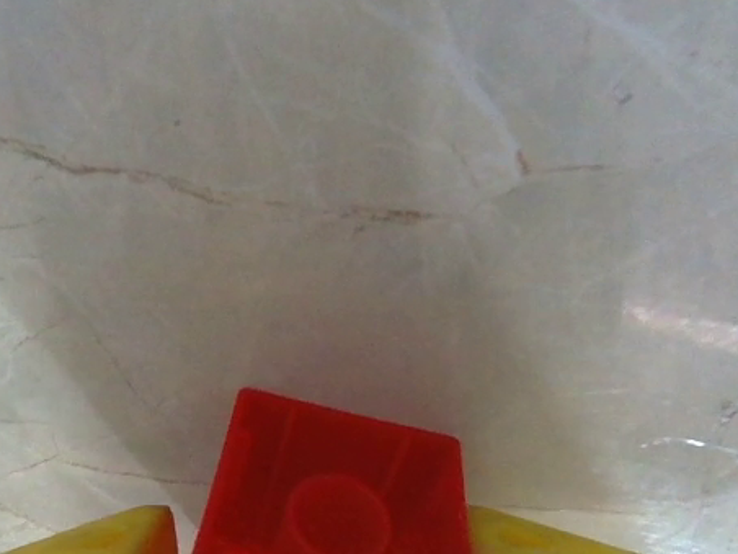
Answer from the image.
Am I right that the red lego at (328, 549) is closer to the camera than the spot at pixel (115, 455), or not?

yep

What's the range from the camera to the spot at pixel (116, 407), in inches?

4 inches

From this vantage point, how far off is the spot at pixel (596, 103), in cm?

6 centimeters

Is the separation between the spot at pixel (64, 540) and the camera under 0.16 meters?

yep

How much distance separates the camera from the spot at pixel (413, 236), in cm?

7 centimeters

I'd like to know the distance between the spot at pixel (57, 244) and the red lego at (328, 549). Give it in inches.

2 inches

